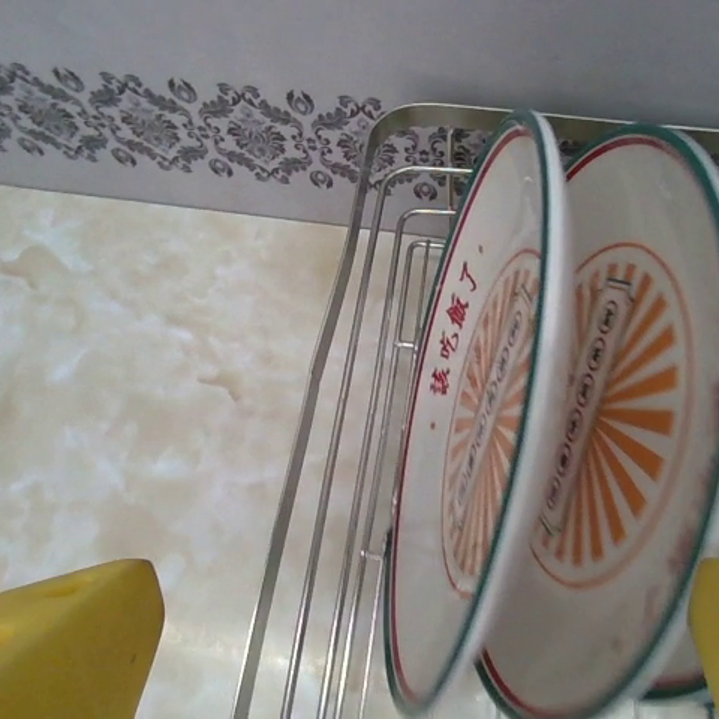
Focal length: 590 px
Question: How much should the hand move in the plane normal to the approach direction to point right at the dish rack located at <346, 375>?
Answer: left: 4.2 centimeters and down: 7.7 centimeters

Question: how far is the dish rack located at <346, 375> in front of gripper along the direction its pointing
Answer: 23.0 centimeters

